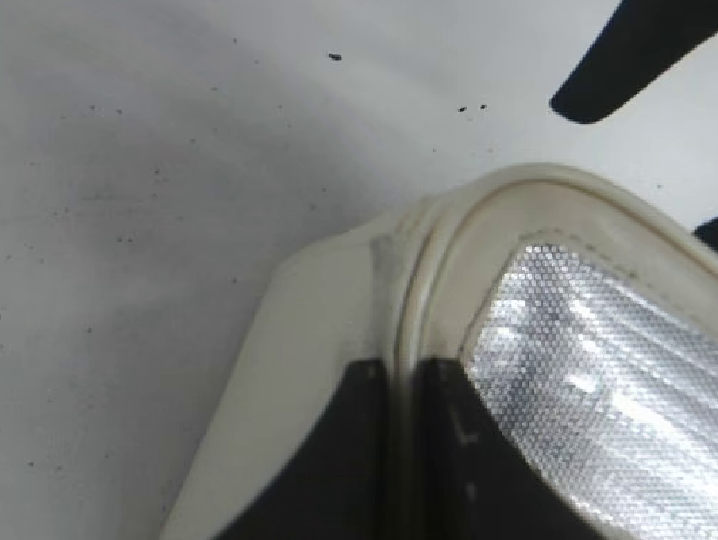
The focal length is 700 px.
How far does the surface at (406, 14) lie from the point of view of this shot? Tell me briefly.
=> Roughly 26.2 centimetres.
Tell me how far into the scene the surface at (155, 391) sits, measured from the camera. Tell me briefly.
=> 23.6 centimetres, roughly.
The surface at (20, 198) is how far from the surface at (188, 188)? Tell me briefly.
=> I'd say 5.1 centimetres.
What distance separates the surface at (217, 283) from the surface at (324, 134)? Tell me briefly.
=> Looks like 6.5 centimetres.
